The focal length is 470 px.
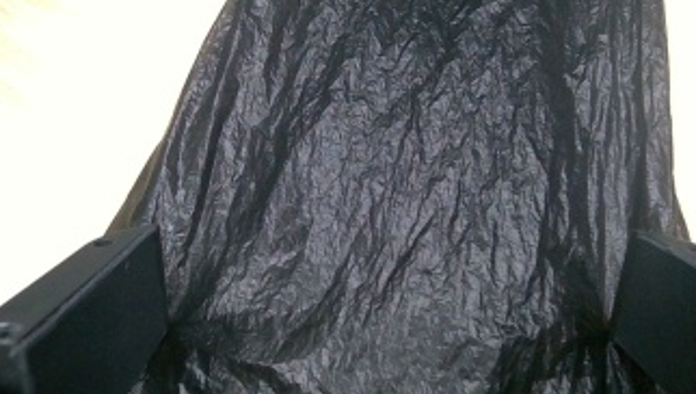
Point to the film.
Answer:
[403, 217]

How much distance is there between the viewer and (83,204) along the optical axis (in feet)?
0.362

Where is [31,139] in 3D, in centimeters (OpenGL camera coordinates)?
(-8.1, 1.5, -11.9)

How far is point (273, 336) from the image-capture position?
8.6cm

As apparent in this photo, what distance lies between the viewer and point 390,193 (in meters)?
0.098

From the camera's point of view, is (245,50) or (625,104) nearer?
(625,104)

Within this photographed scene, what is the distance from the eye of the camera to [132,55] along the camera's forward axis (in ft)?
0.437

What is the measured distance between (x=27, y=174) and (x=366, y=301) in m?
0.090

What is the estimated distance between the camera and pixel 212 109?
0.121 metres

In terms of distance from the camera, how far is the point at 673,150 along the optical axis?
4.54 inches

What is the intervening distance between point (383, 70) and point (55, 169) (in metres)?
0.084

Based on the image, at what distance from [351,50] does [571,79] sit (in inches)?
2.04

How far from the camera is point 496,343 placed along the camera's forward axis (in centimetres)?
8.5

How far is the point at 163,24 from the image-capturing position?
0.456 ft

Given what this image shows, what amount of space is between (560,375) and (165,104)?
11.1 cm

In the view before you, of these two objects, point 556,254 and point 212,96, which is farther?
point 212,96

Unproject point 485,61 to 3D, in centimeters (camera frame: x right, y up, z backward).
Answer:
(3.3, 3.2, -11.3)
